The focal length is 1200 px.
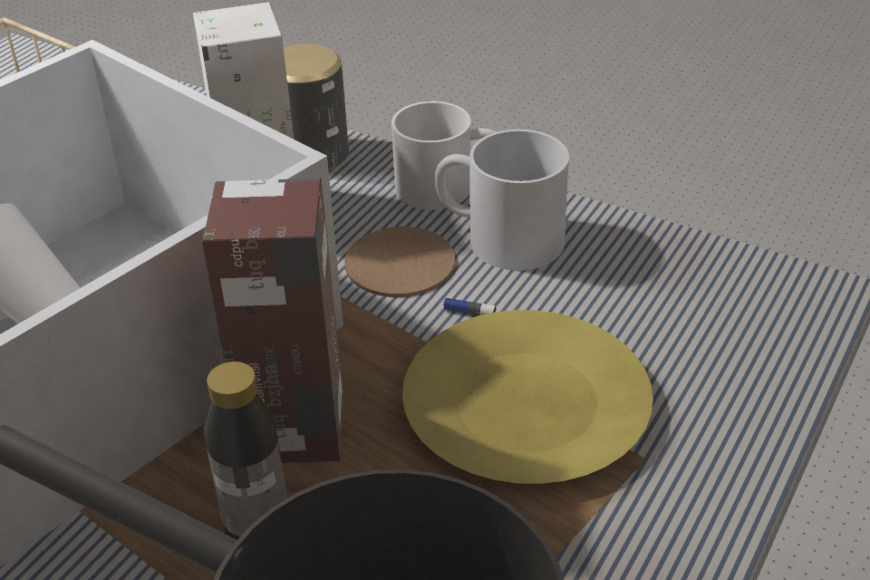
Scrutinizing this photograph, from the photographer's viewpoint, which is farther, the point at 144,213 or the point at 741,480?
the point at 144,213

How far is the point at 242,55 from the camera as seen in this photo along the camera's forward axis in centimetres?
101.5

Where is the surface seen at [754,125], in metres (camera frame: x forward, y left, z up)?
(2.960, -0.787, 0.405)

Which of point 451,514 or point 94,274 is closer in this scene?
point 451,514

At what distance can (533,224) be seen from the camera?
3.420 feet

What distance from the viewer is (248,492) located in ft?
2.61

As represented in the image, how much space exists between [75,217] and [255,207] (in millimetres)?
398

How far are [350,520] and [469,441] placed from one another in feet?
0.55

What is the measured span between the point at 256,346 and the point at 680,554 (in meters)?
0.32

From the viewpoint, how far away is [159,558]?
83.1 cm

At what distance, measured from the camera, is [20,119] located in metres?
1.04

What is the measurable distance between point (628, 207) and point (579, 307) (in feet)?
5.62

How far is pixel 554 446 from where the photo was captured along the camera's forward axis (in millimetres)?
899

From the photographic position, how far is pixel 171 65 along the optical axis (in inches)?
128.98

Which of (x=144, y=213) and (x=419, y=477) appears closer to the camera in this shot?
(x=419, y=477)

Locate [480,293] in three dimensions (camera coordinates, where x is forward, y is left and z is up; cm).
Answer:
(104.9, -4.0, -0.3)

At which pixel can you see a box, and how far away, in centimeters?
(279,305), 80.1 centimeters

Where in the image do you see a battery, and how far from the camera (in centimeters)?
[468, 306], 102.1 centimeters

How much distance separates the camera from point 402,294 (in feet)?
3.43
